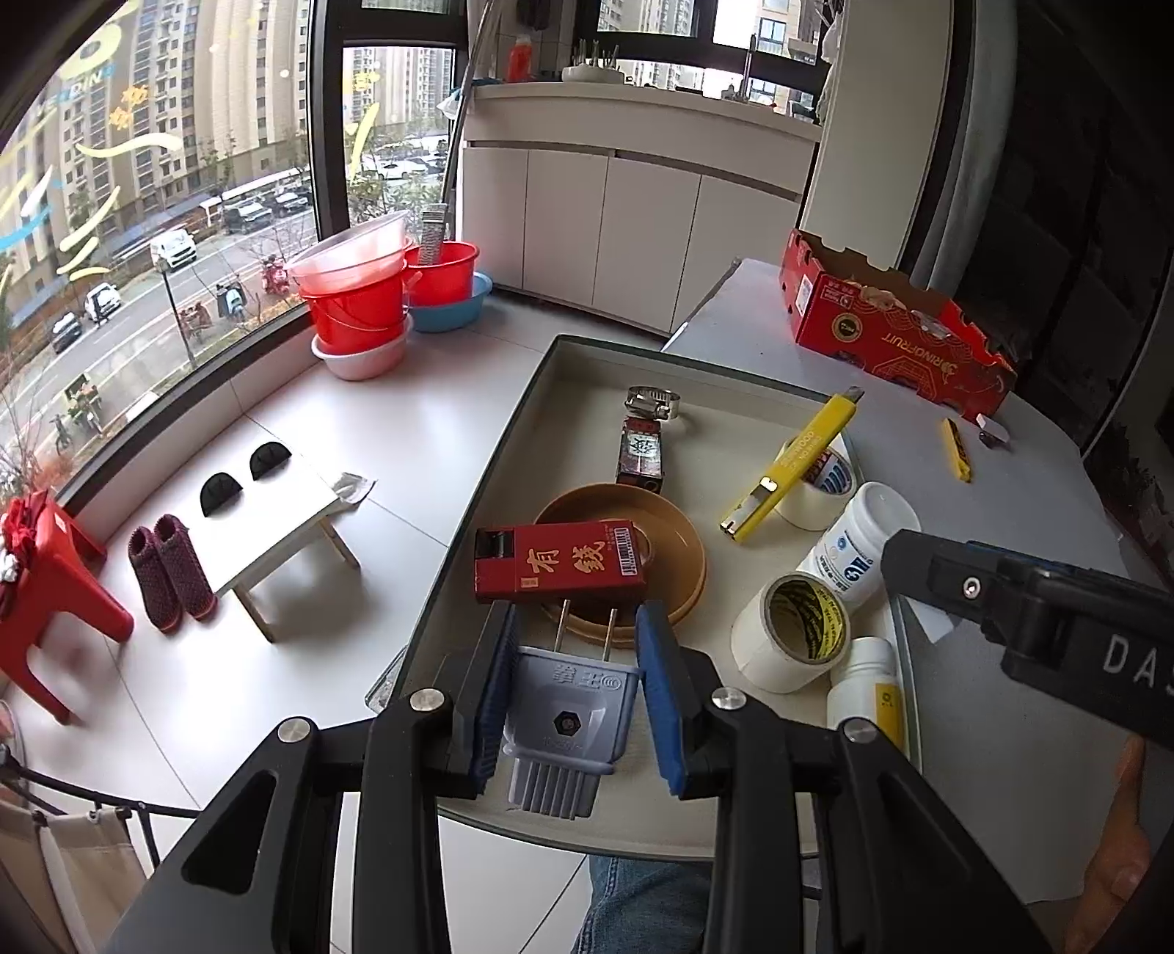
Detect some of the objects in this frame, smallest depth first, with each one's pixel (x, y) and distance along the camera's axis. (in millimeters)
- white plastic bottle: [865, 685]; 146 mm
- white plastic bottle: [847, 557]; 171 mm
- red cigarette box: [597, 561]; 180 mm
- tape roll: [795, 629]; 194 mm
- brown round plate: [671, 550]; 210 mm
- tape roll: [824, 492]; 221 mm
- yellow utility knife: [784, 472]; 223 mm
- small dark red box: [639, 463]; 236 mm
- white tray: [563, 435]; 274 mm
- yellow utility knife: [957, 453]; 319 mm
- red cardboard box: [839, 305]; 372 mm
- red bucket: [360, 319]; 1077 mm
- red bucket: [450, 280]; 1294 mm

